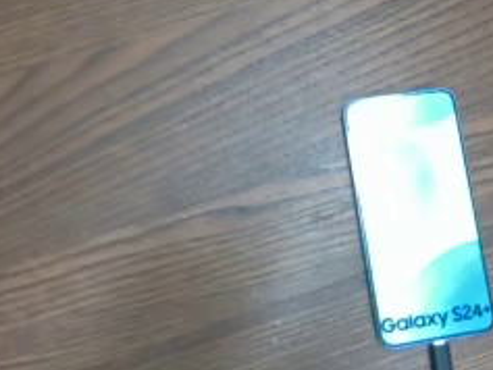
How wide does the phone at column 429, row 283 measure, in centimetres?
about 7.3 cm
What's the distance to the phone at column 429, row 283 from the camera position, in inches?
about 16.8 in
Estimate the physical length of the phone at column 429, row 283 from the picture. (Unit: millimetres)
about 157 mm
